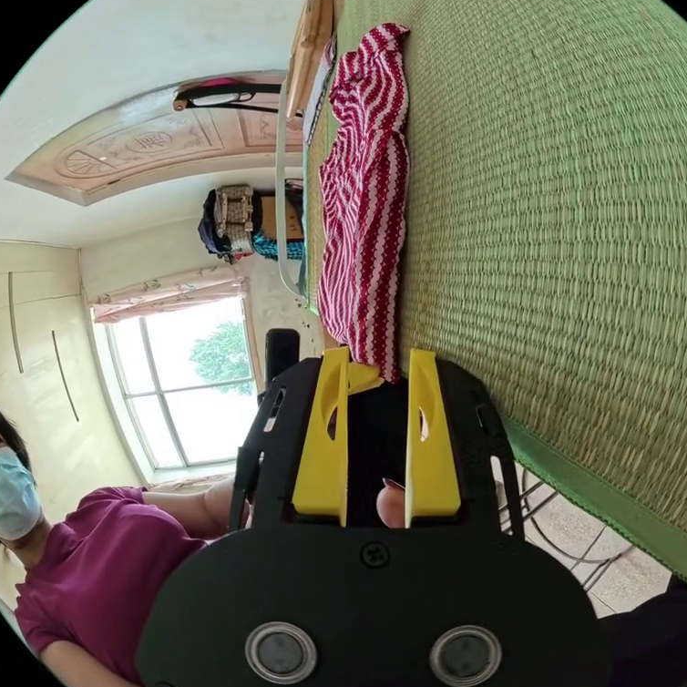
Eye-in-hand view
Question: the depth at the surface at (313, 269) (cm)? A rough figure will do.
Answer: 68 cm

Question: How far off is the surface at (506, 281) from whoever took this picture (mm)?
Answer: 105 mm

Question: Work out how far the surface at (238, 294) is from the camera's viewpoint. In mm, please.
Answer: 2495 mm

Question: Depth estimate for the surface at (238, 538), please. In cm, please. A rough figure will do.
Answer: 5 cm

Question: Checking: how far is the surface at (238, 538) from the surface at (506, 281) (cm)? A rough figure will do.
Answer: 14 cm

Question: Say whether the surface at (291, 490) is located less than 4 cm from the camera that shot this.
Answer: no

